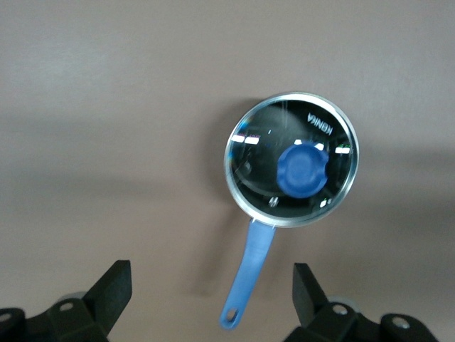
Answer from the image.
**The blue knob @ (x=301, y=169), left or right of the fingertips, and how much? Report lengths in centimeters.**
9 cm right

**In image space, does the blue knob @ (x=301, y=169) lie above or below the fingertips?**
above

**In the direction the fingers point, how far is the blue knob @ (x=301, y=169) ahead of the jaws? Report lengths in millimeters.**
145 mm

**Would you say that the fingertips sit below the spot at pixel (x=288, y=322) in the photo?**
no

